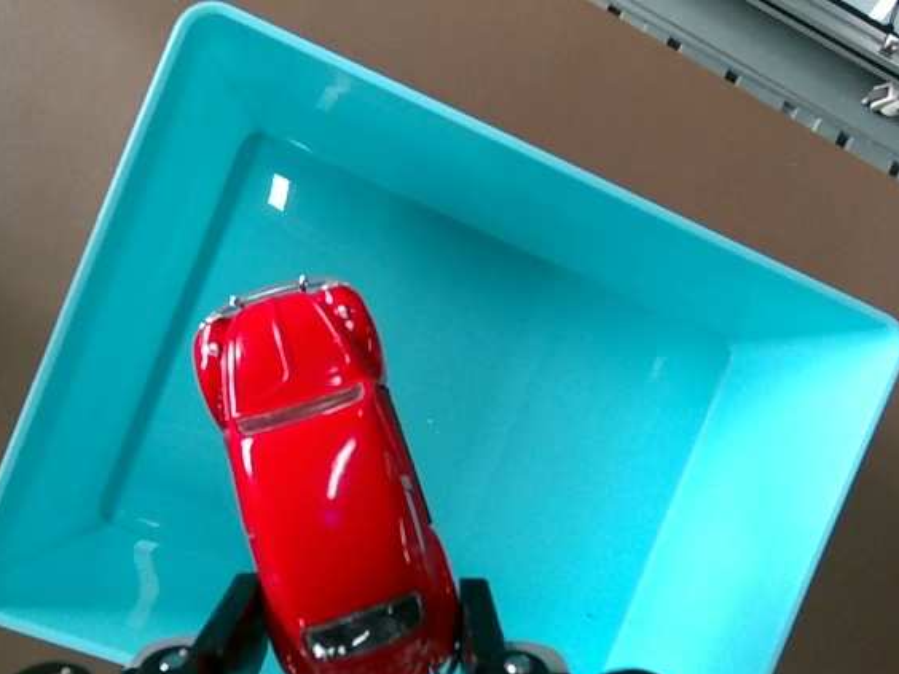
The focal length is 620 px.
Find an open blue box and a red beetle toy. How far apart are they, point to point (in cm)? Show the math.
Open blue box: at (777, 528), depth: about 28.3 cm
Red beetle toy: at (325, 496), depth: about 13.3 cm
Difference in the image plane: about 19.4 cm
Depth difference = 28.3 - 13.3 = 15.0 cm
Total distance = sqrt(difference in the image plane^2 + depth difference^2) = sqrt(19.4^2 + 15.0^2) = 24.5 cm
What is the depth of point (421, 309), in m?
0.335
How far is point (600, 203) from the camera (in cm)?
25.2
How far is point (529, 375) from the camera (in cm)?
34.4
